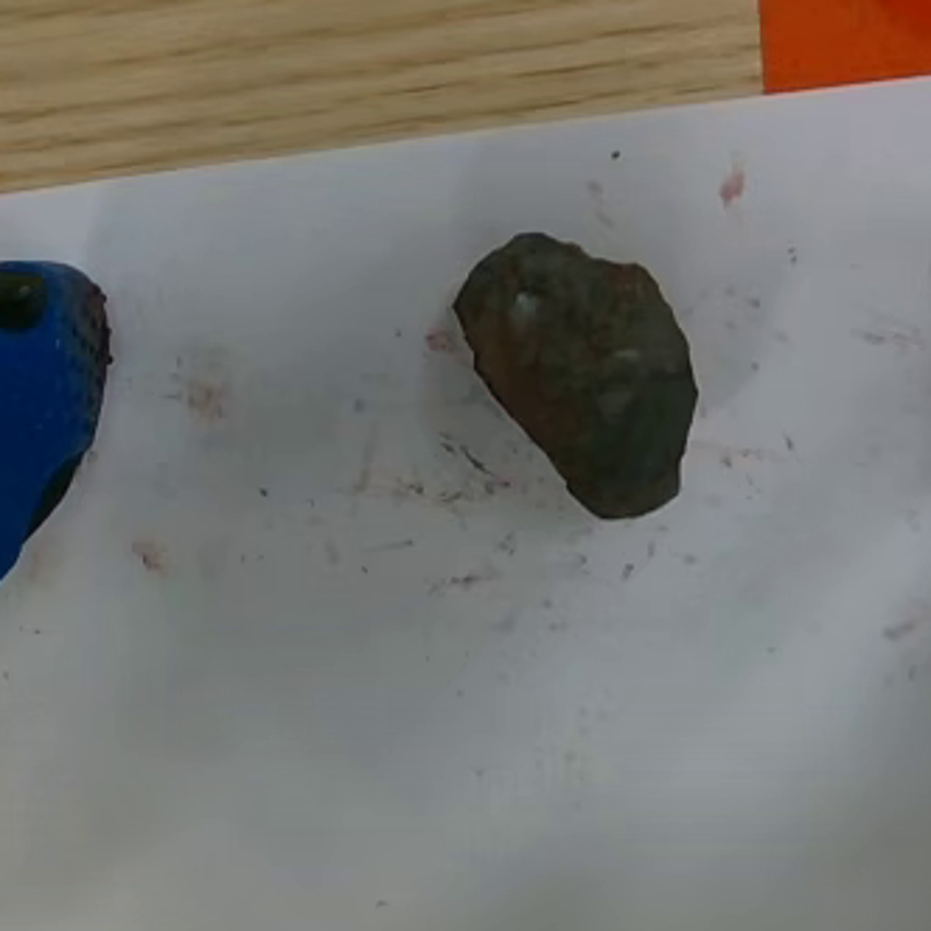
Using depth, how far is the dark mineral at pixel column 579, row 346 from the white paper at pixel column 399, row 705 (meters)?
0.056 m
how big is the dark mineral at pixel column 579, row 346 lengthwise
(Unit: meters)
0.031 m
Hey, how wide's the dark mineral at pixel column 579, row 346 (meters)?
0.019 m
Is the dark mineral at pixel column 579, row 346 farther from the camera than the white paper, or is it the other way around?
the white paper
